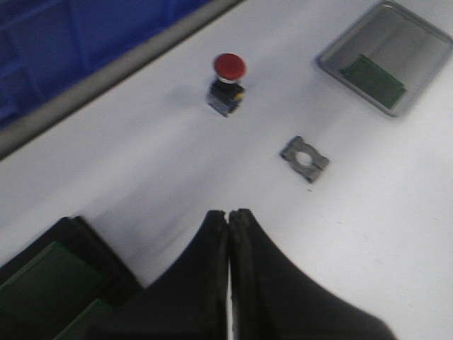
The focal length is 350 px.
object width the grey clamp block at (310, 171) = 0.053 metres
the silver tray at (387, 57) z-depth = 0.561 metres
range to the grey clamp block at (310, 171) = 0.425 metres
